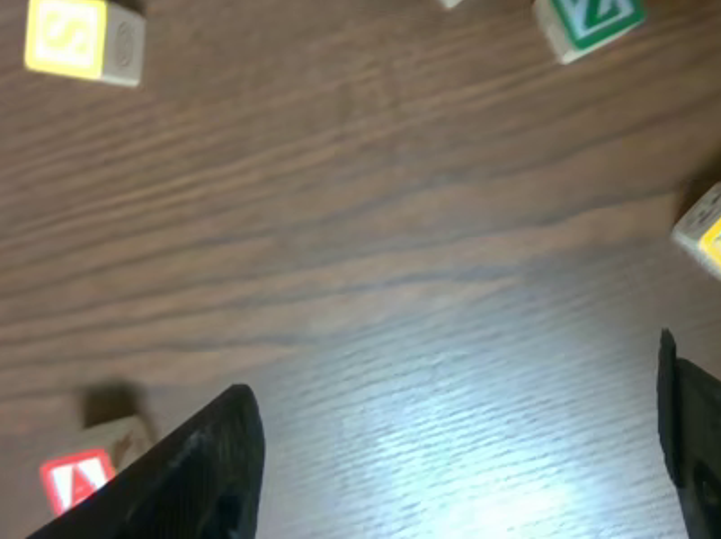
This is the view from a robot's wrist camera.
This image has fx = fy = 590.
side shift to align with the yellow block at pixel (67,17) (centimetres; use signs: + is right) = -14
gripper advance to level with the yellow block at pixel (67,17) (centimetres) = 16
